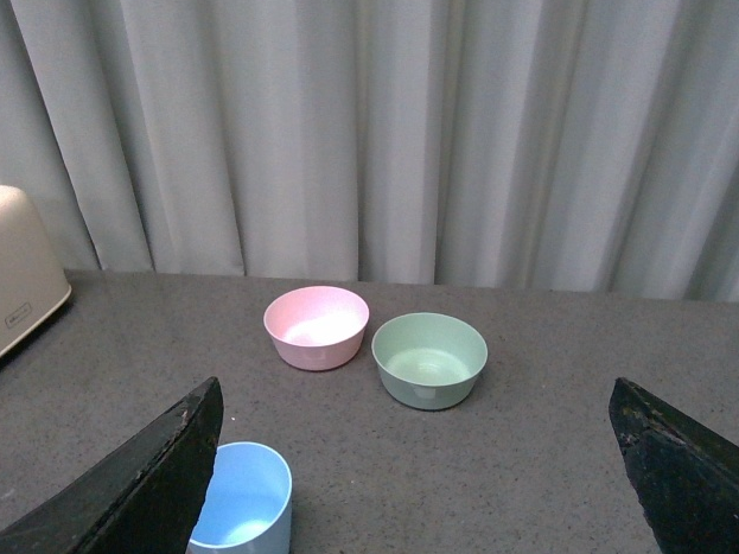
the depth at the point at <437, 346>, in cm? Approx. 53.5 centimetres
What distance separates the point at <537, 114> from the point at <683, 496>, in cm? Approx. 58.0 centimetres
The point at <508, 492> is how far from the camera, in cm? Approx. 38.8 centimetres
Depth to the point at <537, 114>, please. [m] Approx. 0.585 metres
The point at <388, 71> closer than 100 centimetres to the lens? Yes
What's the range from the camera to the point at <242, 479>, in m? Approx. 0.346 metres
